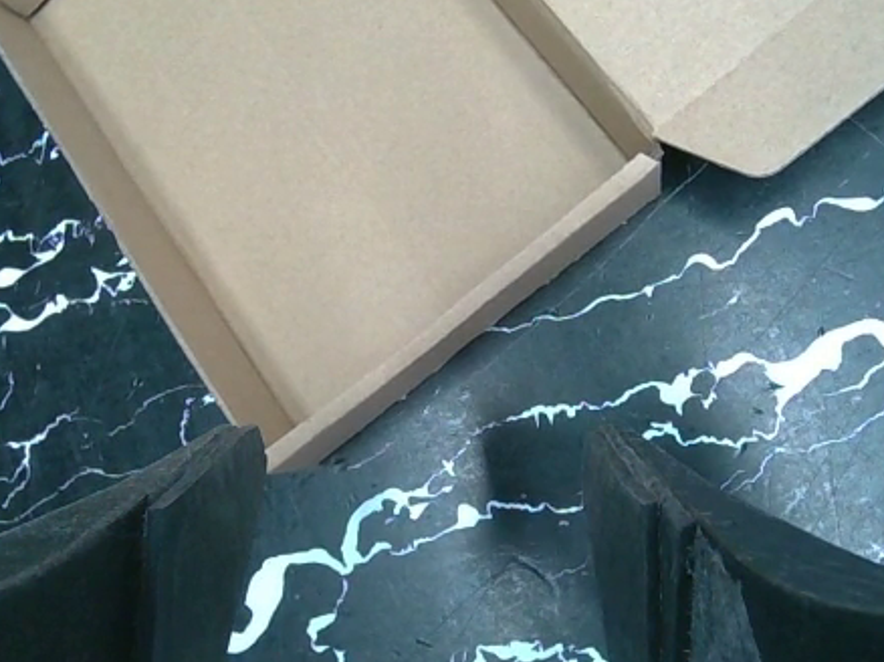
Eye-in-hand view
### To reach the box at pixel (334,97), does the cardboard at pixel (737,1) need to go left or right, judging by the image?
left

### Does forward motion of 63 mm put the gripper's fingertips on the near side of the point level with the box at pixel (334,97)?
Yes.

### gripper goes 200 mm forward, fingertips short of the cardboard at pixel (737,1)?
No.

